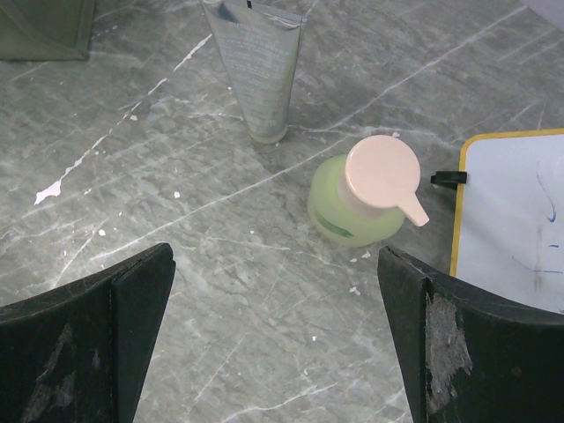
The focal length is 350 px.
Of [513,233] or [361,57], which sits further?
[361,57]

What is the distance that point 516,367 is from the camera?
0.063 meters

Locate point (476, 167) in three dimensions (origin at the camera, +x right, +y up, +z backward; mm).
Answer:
(201, 44, -368)

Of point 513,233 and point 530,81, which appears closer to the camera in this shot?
point 513,233

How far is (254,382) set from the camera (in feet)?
1.201

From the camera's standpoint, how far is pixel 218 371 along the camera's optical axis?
0.368 m

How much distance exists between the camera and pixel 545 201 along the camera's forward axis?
1.081 ft

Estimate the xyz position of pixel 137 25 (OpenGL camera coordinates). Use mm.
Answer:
(-194, 235, -441)

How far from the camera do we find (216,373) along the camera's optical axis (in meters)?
0.368

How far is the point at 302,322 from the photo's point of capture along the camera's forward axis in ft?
1.236

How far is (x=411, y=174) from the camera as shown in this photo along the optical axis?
0.714 ft

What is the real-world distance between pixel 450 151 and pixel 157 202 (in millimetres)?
351

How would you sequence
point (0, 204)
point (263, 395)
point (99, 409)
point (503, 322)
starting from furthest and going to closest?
point (0, 204) → point (263, 395) → point (99, 409) → point (503, 322)

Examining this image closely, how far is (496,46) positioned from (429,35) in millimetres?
85

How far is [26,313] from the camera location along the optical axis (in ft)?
0.231

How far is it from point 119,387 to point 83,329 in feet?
0.097

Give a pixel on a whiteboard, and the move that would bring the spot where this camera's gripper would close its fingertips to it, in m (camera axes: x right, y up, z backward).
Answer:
(515, 221), offset (0.228, 0.004, -0.189)

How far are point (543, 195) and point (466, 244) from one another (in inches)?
3.29
